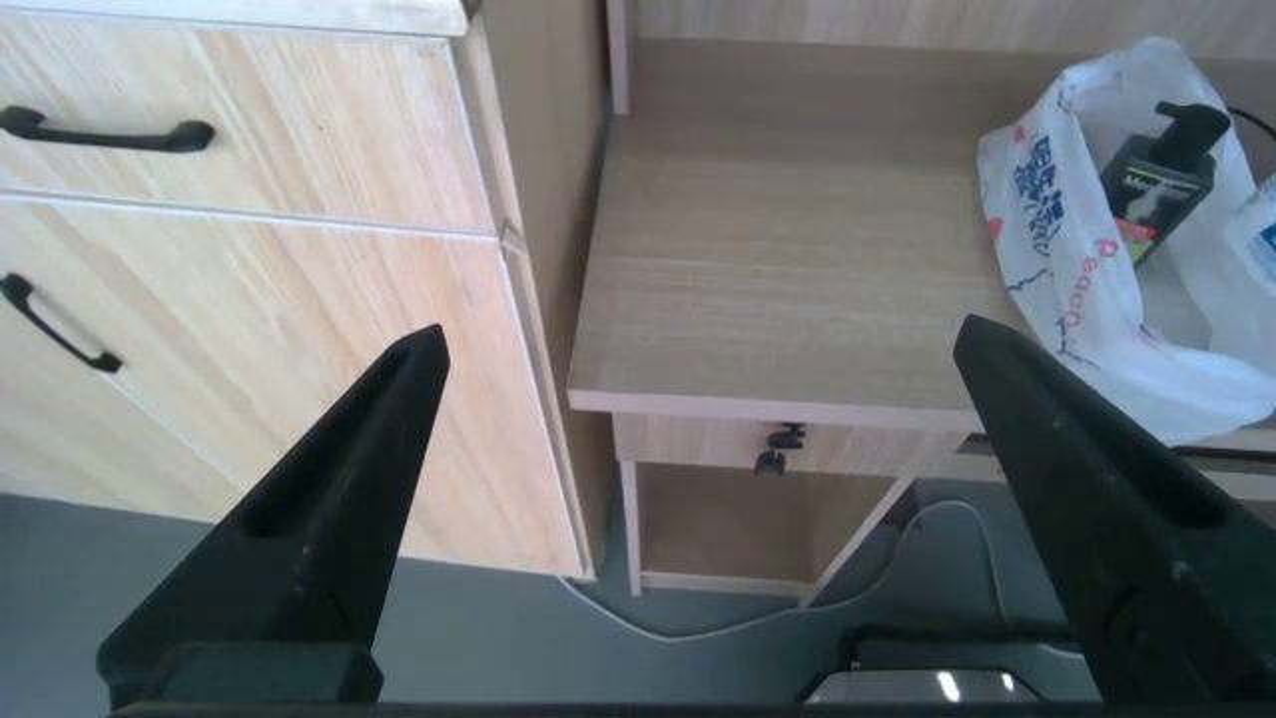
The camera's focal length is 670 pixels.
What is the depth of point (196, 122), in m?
0.371
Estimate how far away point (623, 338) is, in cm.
50.7
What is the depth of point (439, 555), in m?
1.016
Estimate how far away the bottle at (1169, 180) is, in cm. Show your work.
Real size ≈ 6.7 cm
Endpoints: (1126, 142), (1197, 204)
Apparent size = √((1197 − 1126)² + (204 − 142)²) = 94 px
Depth = focal length × real size ÷ apparent size = 670 × 6.7 ÷ 94 = 47.8 cm
